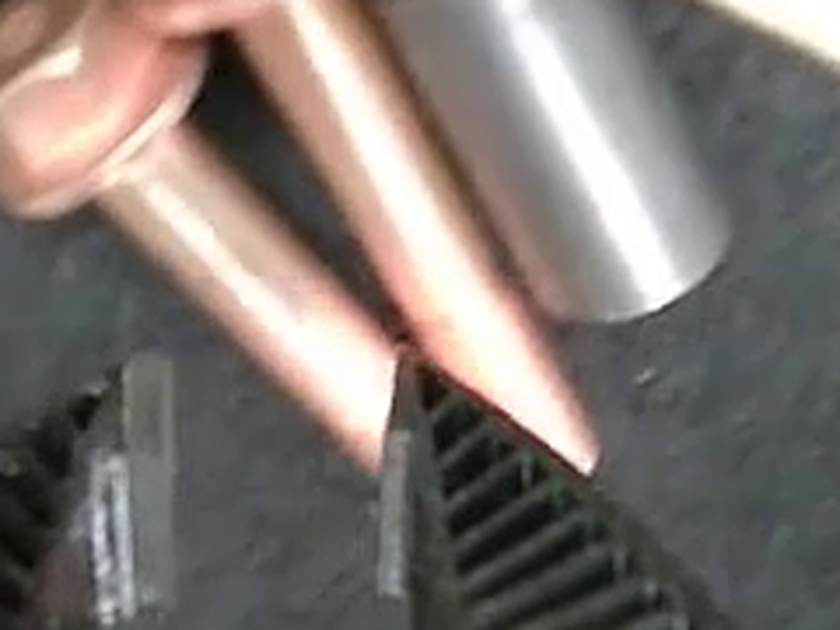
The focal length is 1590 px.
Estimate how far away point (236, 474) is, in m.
0.14
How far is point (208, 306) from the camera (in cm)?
12.9
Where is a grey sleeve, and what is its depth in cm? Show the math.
Position in the image: (554, 131)
Endpoints: (445, 153), (640, 43)
Span in pixels = sqrt((640 - 445)^2 + (153 - 43)^2) = 224 px
Actual span ≈ 1.6 cm
Distance = focal length * actual span / span in pixels = 1590 * 1.6 / 224 = 11.4 cm
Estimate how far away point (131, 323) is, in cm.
13.9
